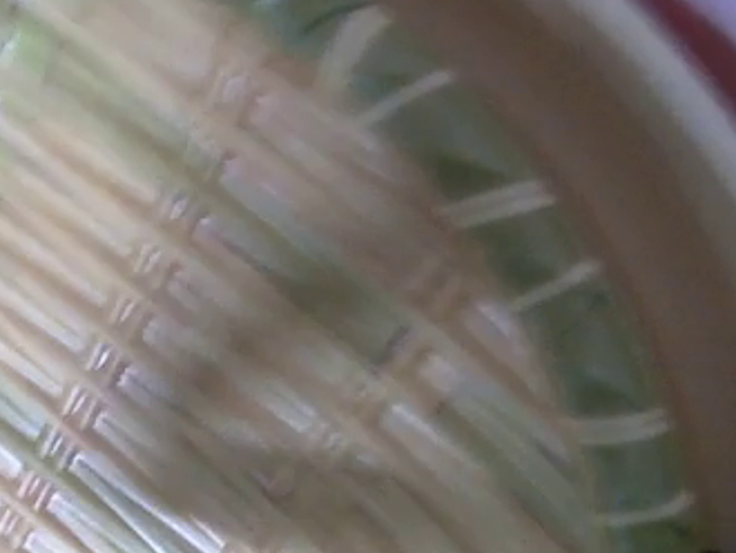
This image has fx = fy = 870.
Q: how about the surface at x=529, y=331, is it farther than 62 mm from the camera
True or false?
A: true
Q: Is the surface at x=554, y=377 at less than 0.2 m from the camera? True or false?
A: true
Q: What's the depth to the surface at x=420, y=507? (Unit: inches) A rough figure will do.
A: 4 in
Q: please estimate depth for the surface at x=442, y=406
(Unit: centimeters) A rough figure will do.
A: 9 cm
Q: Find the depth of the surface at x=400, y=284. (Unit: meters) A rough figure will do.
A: 0.09 m
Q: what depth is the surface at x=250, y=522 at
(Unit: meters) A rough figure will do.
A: 0.10 m
